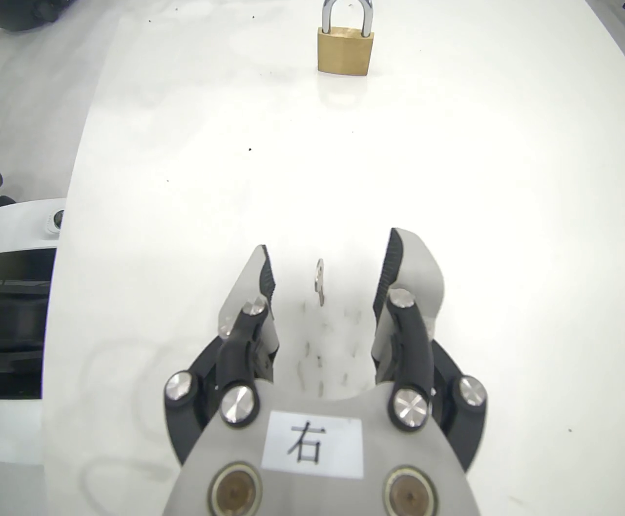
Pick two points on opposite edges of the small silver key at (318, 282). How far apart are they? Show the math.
Physical span ≈ 2.9 cm
Endpoints: (318, 259), (319, 304)
Apparent span = √((319 - 318)² + (304 - 259)²) = 45 px
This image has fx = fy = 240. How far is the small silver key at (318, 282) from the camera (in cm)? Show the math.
Distance = focal length · physical span / apparent span = 240 · 2.9 / 45 = 15.5 cm
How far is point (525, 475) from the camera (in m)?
0.125
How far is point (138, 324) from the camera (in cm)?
14.7
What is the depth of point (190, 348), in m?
0.143
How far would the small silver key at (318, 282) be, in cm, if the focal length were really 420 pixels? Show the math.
Distance = focal length · physical span / apparent span = 420 · 2.9 / 45 = 27.1 cm
